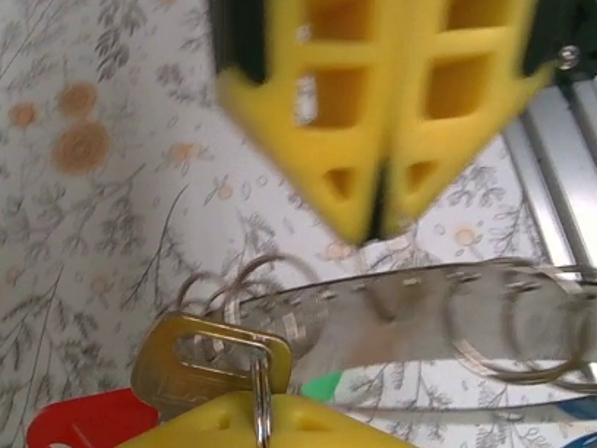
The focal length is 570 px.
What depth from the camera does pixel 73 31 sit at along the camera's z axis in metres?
0.401

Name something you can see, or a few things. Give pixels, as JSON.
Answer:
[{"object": "thin wire ring", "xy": [259, 375]}]

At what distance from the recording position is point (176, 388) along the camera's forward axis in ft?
0.302

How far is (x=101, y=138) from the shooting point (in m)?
0.357

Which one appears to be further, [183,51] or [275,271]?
[183,51]

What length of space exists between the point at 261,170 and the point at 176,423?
26.6cm

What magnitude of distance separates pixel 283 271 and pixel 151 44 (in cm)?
19.5

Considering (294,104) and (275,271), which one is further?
(275,271)

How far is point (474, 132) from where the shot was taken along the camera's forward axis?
0.301ft

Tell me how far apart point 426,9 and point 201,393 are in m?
0.067

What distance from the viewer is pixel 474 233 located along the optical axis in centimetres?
31.3

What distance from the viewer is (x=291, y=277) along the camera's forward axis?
0.309m

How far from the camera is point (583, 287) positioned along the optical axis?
0.334ft

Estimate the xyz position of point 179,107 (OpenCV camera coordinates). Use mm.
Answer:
(-78, -75, 363)

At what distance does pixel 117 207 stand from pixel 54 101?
10.1 centimetres

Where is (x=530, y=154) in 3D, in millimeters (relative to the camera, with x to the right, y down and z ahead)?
(131, -40, 333)

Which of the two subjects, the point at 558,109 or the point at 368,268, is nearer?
the point at 368,268

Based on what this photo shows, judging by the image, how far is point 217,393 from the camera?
9.2cm
